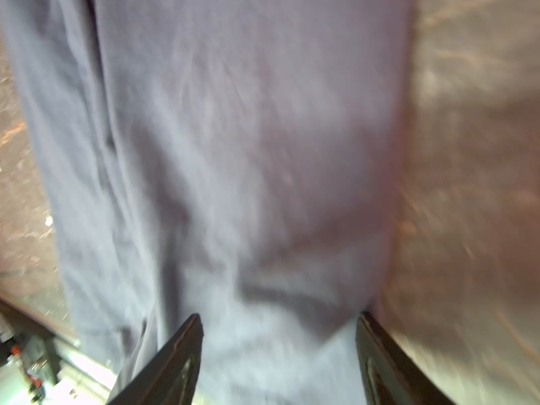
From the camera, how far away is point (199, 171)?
0.338 ft

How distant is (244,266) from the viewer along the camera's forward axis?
0.11 meters

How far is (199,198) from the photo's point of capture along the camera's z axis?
0.11 meters

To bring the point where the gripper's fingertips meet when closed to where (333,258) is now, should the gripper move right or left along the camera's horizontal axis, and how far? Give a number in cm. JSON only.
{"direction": "right", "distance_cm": 2.4}

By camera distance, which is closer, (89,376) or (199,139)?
(199,139)

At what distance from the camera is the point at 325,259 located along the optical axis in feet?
0.33

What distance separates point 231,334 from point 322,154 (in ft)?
0.35

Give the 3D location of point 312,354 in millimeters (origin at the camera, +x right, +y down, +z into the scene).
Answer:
(21, 70, 113)

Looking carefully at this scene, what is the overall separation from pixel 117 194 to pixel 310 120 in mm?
115

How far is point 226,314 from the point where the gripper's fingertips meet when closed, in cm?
4.5

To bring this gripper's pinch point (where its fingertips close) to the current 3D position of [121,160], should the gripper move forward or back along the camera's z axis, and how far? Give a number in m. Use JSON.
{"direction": "forward", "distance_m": 0.019}

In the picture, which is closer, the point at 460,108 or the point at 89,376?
the point at 460,108

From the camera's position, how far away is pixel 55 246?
0.21 meters

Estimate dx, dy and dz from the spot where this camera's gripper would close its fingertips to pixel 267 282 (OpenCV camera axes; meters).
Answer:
(-0.005, -0.013, 0.017)

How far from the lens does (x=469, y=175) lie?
0.07 meters

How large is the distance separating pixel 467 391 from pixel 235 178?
128 mm

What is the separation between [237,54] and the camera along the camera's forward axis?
0.274ft

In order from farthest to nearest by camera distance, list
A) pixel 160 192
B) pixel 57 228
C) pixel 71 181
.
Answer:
pixel 57 228 > pixel 71 181 > pixel 160 192

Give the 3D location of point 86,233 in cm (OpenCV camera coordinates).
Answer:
(-13.5, 2.1, 17.2)

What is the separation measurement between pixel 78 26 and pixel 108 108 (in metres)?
0.04

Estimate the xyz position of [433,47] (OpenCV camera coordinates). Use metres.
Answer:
(0.053, -0.047, 0.071)

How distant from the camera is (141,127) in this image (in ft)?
0.35

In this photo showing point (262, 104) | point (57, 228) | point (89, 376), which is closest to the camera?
point (262, 104)

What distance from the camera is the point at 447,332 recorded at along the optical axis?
0.296 feet

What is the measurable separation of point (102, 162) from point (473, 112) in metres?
0.17

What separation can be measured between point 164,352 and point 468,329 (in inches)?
4.40

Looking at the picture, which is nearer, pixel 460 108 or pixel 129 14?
pixel 460 108
